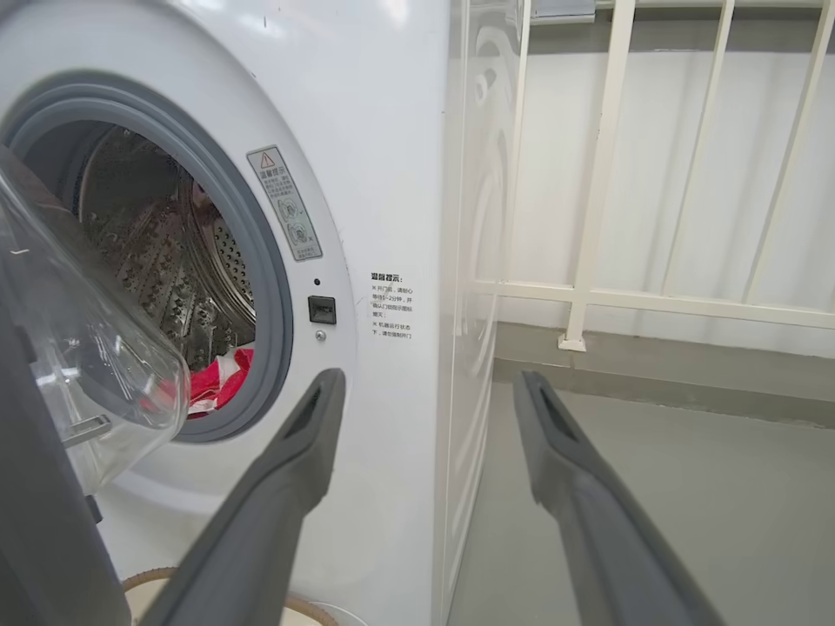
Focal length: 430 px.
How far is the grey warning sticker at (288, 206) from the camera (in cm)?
30.4
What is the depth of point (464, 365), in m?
0.418
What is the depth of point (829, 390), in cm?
100.6
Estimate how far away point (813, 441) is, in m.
0.944
